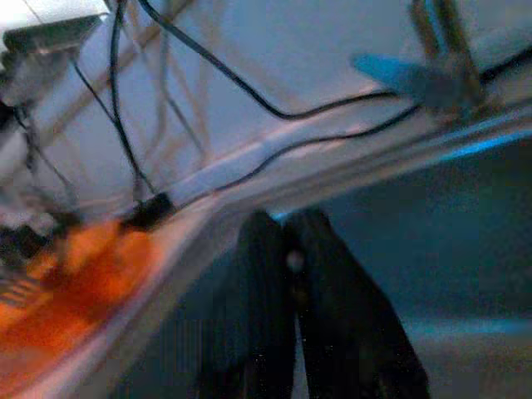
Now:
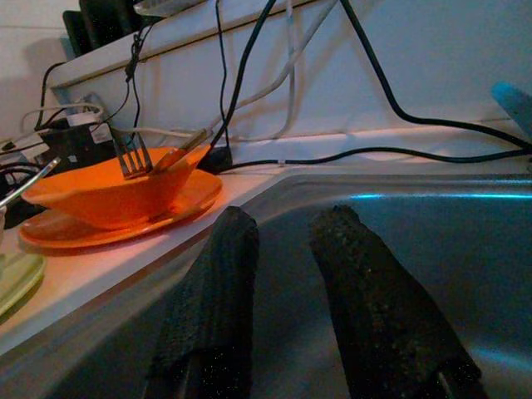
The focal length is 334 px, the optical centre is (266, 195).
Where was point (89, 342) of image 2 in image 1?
out of view
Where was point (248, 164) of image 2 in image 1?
[187, 203]
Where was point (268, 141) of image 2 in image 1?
[196, 173]
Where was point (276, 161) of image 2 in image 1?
[208, 193]
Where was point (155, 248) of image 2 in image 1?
[92, 356]
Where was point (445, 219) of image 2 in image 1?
[370, 208]
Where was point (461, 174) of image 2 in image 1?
[371, 152]
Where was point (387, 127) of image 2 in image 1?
[294, 121]
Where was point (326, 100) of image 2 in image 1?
[225, 117]
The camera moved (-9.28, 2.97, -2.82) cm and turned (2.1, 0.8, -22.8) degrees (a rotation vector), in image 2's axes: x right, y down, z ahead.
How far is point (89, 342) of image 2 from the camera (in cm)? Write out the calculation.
Same point in image 1: out of view, so can't triangulate
Estimated depth ~ 19.7 cm
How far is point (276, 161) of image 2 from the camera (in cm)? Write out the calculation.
Same point in image 1: (208, 193)
Lens distortion: small
Corrected for the turn = (208, 193) rotated by (-2.1, -0.8, 22.8) degrees = (206, 182)
Parallax in x = 206 - 276 = -70 px
Pixels from centre = 206 - 266 = -60 px
Depth = (focal length * move right - pixels from centre * move ahead) / parallax = (334 * (-9.28) - (-60) * (-2.82)) / (-70) = (-3099.52 - 169.2) / (-70) = -3268.72 / (-70) = 46.7 cm
